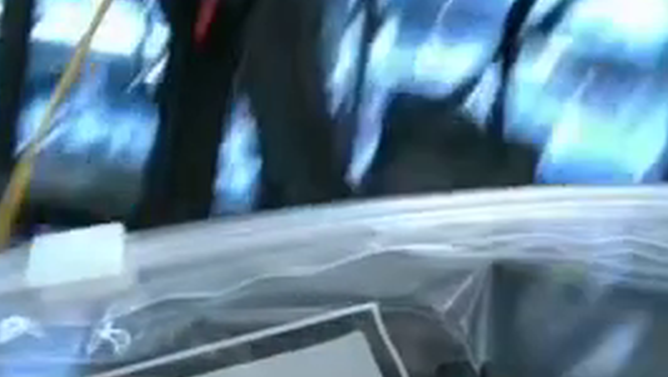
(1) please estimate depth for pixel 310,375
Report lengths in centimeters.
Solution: The camera is 11.3 cm from pixel 310,375.
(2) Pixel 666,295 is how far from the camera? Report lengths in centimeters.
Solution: It's roughly 11.6 cm from the lens.
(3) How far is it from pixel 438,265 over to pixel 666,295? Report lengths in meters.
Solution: Roughly 0.034 m.
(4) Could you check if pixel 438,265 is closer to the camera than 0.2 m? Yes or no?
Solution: Yes.
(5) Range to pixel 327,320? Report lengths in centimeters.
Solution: 11.6 cm.
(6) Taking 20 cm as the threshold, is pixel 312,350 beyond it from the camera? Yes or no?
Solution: No.
